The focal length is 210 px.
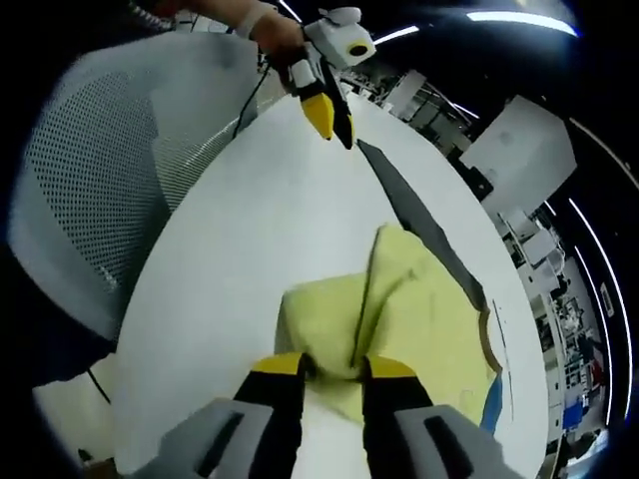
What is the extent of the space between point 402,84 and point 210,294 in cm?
660.4

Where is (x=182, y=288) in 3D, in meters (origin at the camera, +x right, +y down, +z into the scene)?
(-0.103, 0.023, 0.119)

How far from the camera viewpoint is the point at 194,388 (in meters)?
0.088

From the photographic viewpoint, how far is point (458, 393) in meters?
0.166

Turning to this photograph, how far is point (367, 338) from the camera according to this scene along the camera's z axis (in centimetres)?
16.0

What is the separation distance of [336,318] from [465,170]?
2932 mm

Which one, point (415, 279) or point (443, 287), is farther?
point (443, 287)

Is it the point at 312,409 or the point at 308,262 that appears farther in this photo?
the point at 308,262

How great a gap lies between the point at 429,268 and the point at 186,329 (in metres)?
0.277

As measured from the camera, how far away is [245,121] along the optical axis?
28.1 centimetres

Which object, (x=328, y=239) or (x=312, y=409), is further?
(x=328, y=239)

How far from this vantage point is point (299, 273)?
0.571 feet

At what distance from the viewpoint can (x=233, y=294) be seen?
0.137m

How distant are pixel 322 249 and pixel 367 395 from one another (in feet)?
0.476

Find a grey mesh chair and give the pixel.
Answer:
[110,161]

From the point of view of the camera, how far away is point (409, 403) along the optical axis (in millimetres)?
61

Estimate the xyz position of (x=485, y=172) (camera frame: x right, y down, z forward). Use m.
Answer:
(2.022, -1.094, 2.030)

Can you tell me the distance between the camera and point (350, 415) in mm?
121
